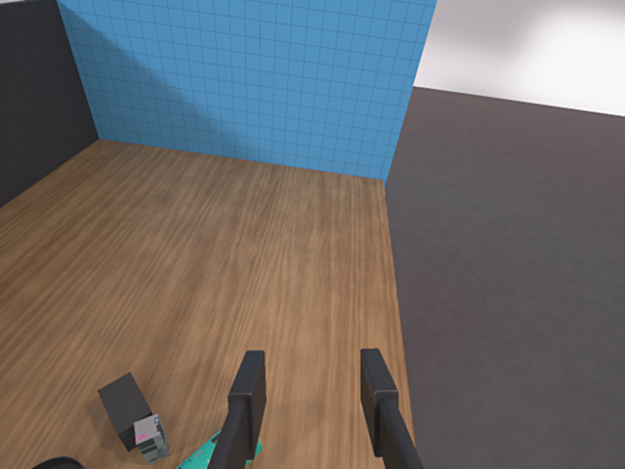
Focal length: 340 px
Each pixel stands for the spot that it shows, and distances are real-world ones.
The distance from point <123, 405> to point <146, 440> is 2.6 inches.
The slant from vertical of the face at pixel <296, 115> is 0 deg.
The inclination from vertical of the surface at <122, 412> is 90 deg.
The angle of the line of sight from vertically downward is 51 deg.
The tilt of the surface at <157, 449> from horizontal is 90 deg.
